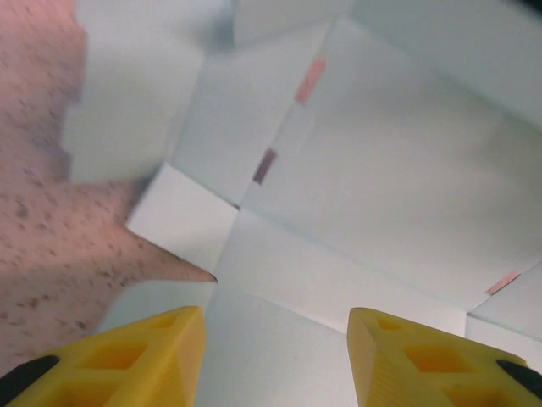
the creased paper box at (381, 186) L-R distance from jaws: 5.0 cm right
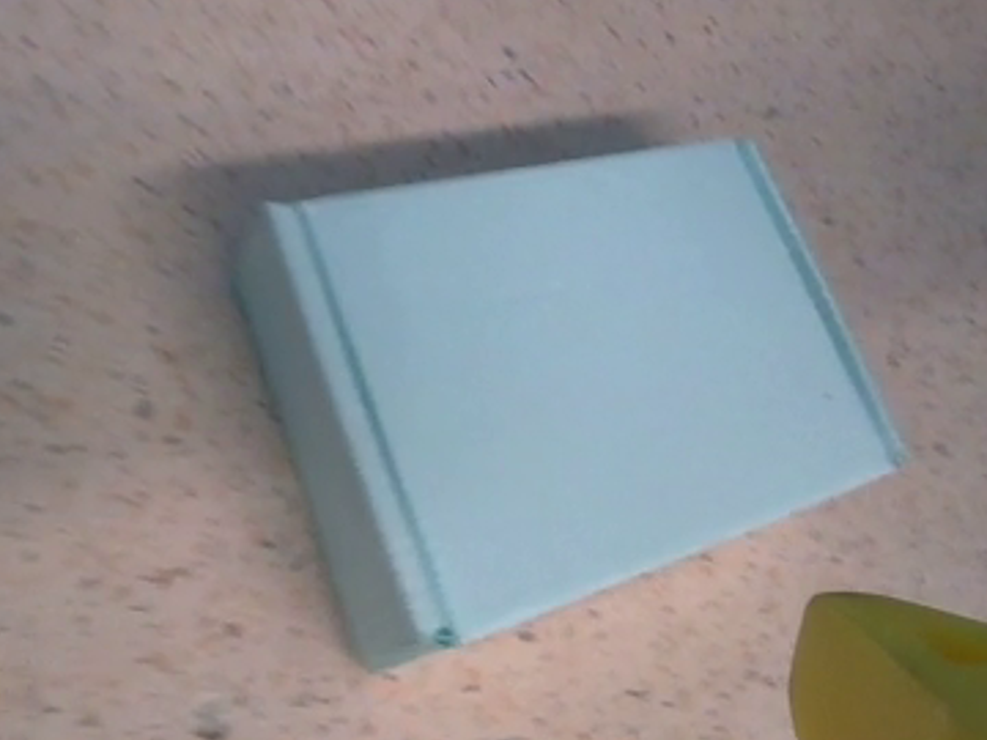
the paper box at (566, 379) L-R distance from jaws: 4.2 cm right
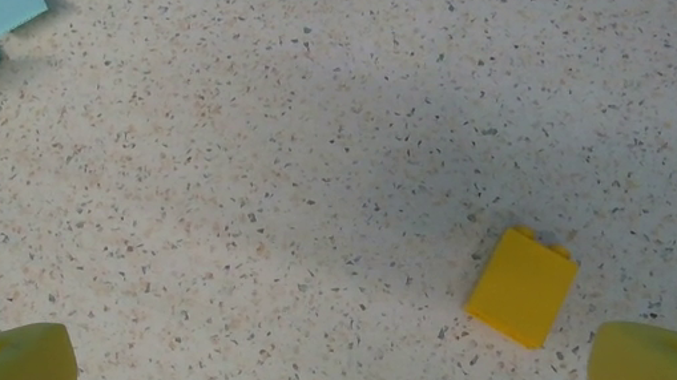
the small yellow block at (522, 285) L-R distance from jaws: 7.9 cm right
